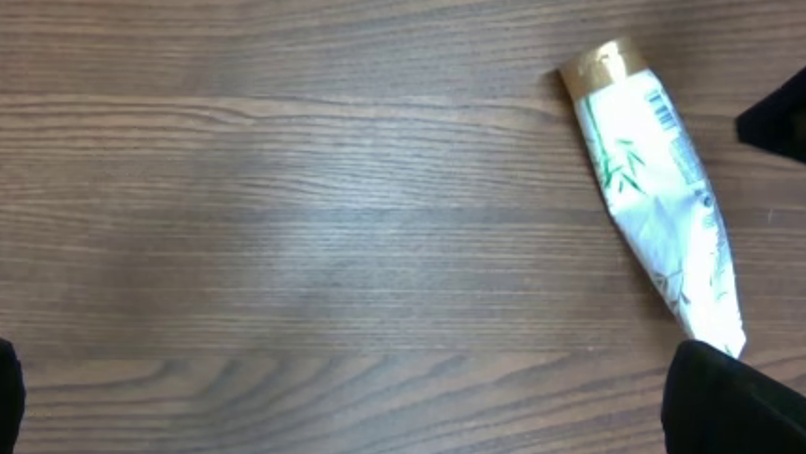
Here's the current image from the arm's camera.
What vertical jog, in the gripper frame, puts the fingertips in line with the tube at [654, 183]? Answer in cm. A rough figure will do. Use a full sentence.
The gripper's vertical error to the tube at [654, 183], expressed in its own frame, is 10 cm down.
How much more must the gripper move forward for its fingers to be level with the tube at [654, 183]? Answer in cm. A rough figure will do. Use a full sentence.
The tube at [654, 183] lies ahead of the gripper tips, along the gripper axis, by 25 cm.
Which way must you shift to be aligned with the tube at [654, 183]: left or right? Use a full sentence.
The side of the gripper that the tube at [654, 183] is on is the right.
